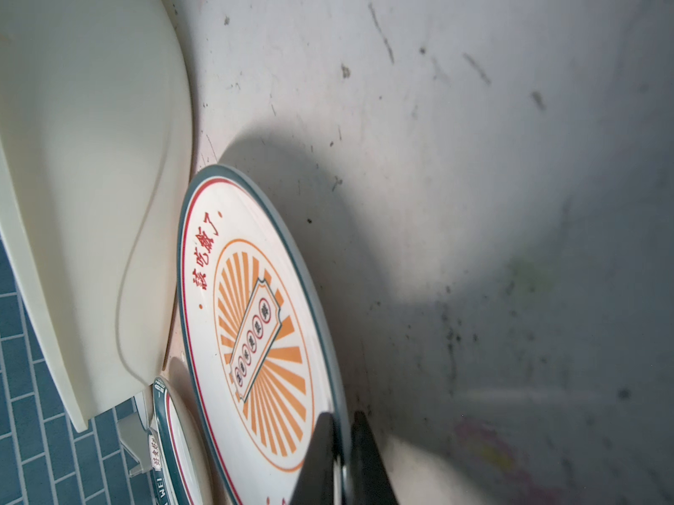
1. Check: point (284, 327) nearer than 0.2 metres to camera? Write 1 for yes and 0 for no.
1
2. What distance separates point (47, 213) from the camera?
0.140 metres
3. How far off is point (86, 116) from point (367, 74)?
0.134 metres
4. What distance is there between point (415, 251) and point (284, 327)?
0.069 metres
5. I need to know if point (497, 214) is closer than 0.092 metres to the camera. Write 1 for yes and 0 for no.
1
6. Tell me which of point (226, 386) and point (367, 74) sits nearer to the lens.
point (367, 74)
